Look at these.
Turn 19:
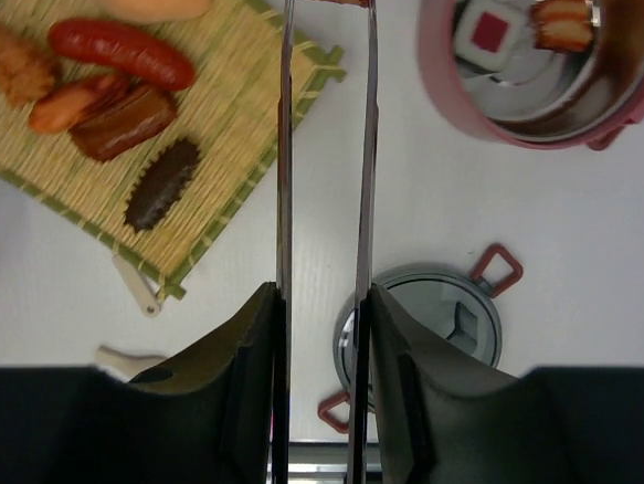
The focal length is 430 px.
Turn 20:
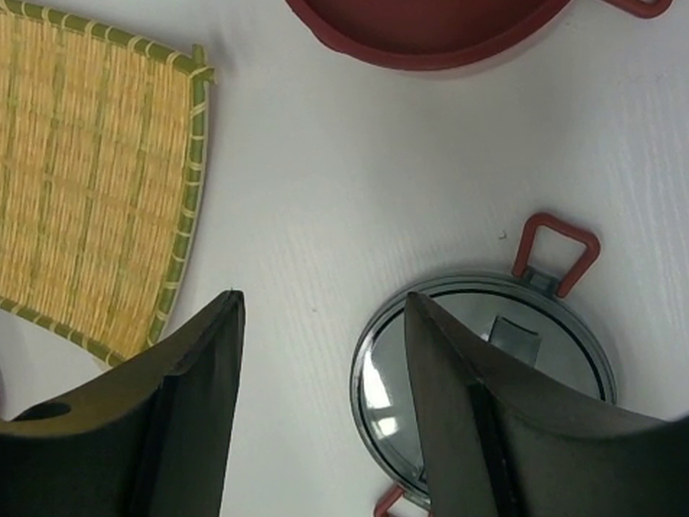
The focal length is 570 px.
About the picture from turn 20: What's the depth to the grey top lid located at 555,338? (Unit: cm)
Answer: 29.4 cm.
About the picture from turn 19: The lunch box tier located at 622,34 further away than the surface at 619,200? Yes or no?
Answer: No.
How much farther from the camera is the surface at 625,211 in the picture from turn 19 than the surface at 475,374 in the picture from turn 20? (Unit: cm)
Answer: 25.7 cm.
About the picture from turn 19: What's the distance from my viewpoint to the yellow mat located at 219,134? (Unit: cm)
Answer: 31.3 cm.
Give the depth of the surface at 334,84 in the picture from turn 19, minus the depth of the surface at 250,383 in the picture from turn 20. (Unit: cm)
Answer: -5.5 cm.
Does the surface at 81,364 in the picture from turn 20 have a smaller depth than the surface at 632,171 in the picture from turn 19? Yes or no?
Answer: No.
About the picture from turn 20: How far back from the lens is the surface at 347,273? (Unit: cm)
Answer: 33.2 cm.
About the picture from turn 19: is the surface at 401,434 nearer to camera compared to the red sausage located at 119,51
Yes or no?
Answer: Yes.
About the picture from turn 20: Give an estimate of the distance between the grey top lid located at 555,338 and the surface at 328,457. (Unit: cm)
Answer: 16.2 cm.
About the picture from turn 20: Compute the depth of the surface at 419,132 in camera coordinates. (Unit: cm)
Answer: 30.1 cm.
